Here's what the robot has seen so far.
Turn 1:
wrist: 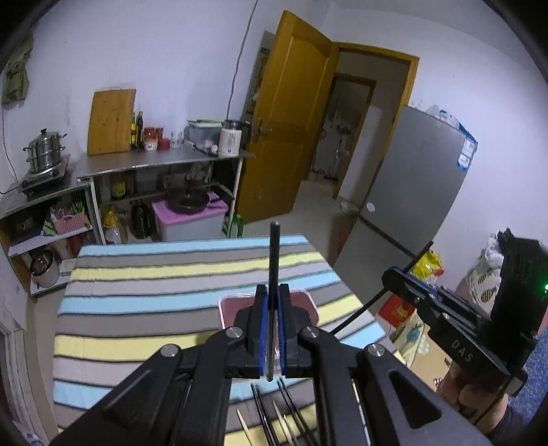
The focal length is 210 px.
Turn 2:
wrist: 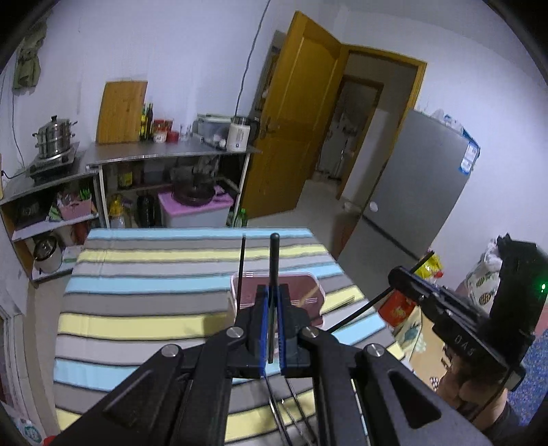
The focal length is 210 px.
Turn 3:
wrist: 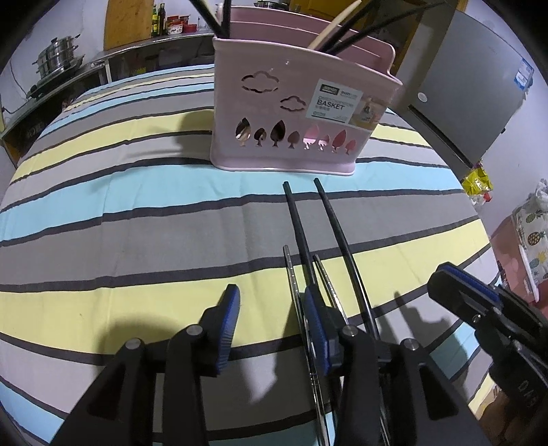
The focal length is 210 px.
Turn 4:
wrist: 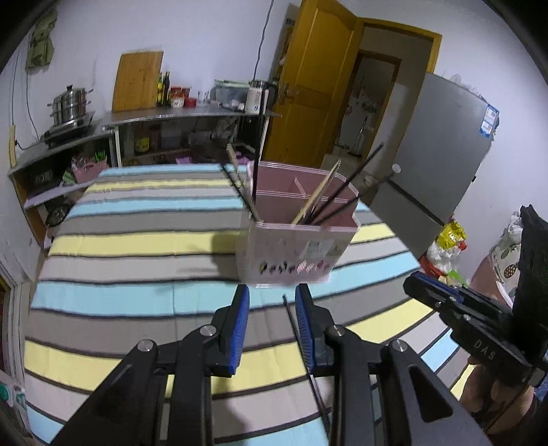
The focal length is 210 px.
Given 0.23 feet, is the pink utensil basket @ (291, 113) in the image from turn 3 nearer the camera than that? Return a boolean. False
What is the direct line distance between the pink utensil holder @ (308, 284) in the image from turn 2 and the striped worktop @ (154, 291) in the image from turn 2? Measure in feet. 1.0
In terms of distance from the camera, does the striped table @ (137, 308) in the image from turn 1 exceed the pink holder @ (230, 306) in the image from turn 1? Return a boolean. True
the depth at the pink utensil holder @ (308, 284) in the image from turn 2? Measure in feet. 1.2
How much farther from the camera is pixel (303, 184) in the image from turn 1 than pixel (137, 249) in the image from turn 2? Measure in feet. 9.5
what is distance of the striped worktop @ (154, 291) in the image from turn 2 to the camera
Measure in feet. 1.3
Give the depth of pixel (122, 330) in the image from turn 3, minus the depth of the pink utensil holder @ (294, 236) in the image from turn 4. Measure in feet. -0.5
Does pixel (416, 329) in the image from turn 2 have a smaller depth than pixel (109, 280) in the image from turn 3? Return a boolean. False
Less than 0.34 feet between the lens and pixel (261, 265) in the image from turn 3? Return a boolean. False
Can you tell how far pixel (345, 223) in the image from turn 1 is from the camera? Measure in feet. 8.5
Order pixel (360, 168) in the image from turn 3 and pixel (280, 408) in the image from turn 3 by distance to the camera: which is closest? pixel (280, 408) in the image from turn 3
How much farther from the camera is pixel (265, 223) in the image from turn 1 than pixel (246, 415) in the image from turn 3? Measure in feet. 6.6
